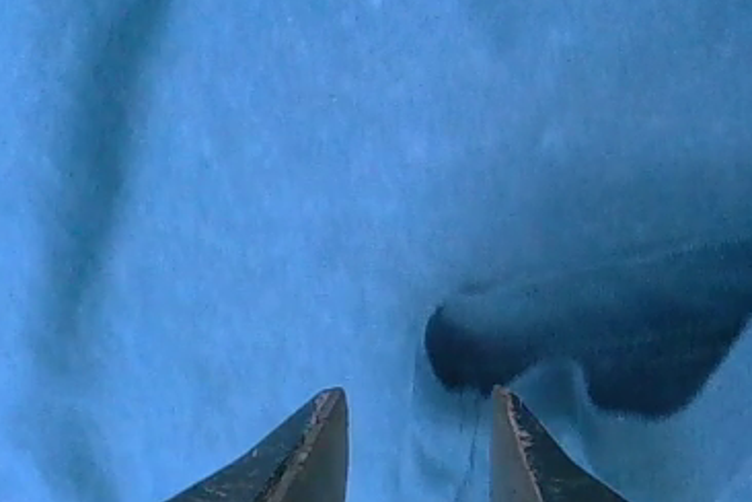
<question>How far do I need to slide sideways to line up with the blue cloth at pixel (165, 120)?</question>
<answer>51 mm to the left</answer>
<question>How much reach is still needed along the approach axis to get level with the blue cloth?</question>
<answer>Approximately 50 mm</answer>
